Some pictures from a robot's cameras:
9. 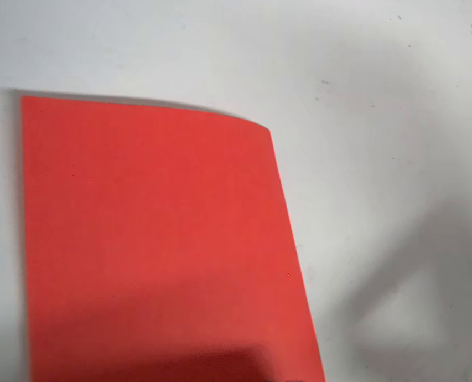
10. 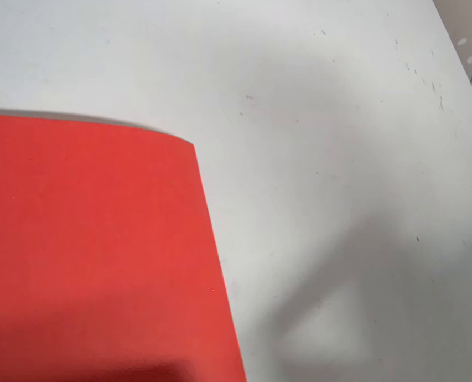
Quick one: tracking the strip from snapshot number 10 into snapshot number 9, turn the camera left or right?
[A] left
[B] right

[B] right

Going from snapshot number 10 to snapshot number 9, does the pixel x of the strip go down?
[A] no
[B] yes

[A] no

